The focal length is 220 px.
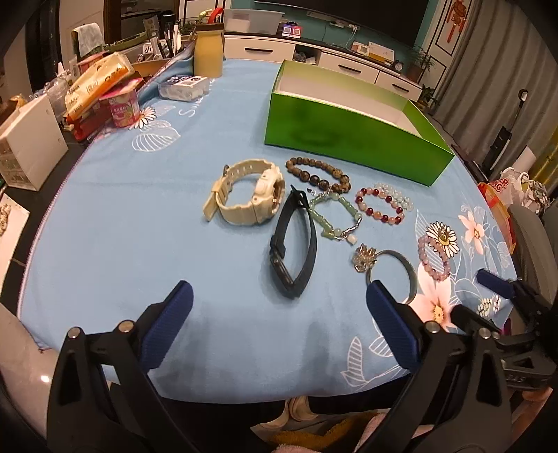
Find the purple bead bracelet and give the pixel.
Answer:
(434, 258)

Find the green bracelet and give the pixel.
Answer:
(333, 216)

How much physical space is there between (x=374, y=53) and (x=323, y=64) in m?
0.674

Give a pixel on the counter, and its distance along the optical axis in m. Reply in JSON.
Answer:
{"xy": [122, 244], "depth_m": 0.156}

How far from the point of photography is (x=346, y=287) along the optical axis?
172 mm

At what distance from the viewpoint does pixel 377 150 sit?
24.9cm

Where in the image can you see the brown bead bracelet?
(317, 174)

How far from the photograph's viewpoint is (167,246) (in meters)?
0.166

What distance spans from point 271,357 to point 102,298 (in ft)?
0.479

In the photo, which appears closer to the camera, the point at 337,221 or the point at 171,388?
the point at 171,388

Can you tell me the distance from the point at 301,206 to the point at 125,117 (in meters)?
0.304

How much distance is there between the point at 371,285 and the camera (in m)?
0.103

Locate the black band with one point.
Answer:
(295, 244)

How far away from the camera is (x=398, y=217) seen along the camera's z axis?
224 millimetres

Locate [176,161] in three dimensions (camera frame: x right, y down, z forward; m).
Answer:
(-0.120, -0.069, 0.224)

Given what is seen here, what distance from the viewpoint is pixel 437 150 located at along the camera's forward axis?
22.6cm

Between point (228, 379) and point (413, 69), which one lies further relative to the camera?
point (413, 69)

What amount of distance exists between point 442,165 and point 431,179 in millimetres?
32

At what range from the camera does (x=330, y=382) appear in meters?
0.123

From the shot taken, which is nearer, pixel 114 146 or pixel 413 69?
pixel 114 146

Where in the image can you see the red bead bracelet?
(380, 206)

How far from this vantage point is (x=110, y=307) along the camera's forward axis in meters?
0.123

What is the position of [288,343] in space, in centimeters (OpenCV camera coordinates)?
(0.7, 9.0, 13.9)
